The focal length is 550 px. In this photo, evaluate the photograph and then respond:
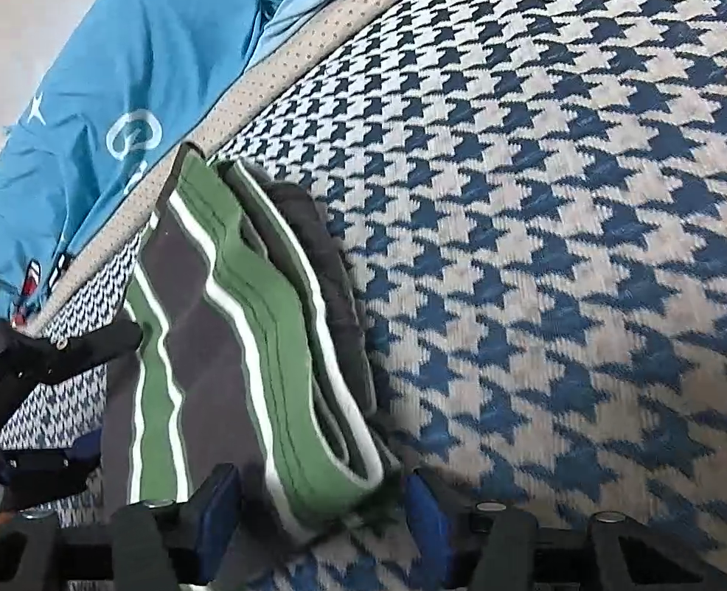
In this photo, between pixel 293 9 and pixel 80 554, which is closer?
pixel 80 554

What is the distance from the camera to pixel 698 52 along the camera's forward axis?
0.150m

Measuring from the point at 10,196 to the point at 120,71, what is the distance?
0.831 ft

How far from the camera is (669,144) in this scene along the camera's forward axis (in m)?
0.148

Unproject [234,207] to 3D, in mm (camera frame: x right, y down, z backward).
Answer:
(-47, -33, -196)

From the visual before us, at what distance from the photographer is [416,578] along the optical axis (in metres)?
0.143

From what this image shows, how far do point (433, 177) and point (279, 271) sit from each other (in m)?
0.080

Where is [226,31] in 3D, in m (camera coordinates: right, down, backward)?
(-0.102, -0.209, -0.388)

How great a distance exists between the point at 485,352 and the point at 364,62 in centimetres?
21.3

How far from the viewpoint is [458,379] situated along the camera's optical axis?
6.70 inches

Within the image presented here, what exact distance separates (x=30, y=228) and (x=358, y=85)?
19.01 inches

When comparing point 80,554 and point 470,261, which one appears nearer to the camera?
point 80,554

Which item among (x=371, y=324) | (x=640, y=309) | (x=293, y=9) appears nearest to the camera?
(x=640, y=309)

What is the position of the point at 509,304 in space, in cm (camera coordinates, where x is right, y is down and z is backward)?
(4.5, 0.2, -16.8)

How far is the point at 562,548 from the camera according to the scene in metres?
0.082

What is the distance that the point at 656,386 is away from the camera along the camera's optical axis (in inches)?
4.82

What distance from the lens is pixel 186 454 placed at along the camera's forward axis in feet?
0.577

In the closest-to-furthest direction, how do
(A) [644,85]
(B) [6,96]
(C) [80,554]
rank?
(C) [80,554] < (A) [644,85] < (B) [6,96]

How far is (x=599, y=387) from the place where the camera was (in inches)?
5.28

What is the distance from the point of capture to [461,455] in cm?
15.5

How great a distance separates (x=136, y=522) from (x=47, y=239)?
0.615 meters

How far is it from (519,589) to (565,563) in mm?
22

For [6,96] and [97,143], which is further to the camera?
[6,96]
